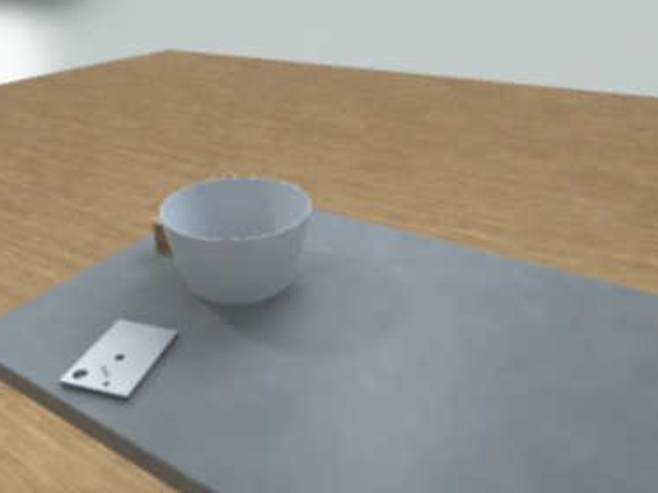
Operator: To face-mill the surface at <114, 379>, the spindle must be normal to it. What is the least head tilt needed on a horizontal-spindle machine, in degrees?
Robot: 89
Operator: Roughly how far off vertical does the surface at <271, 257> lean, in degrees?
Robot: 12
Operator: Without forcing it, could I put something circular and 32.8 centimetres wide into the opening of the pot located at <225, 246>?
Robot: no
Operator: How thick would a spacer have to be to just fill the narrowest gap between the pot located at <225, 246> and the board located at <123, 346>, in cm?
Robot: 7.3
